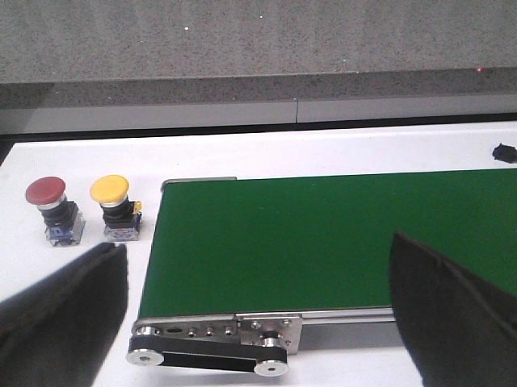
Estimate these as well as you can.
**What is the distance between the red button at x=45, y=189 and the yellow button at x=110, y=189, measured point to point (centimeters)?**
Close to 6.4 cm.

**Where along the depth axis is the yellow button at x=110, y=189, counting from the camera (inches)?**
Maybe 16.0 in.

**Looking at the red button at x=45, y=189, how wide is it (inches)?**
1.5 in wide.

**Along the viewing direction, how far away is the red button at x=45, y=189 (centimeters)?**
40.5 cm, roughly.

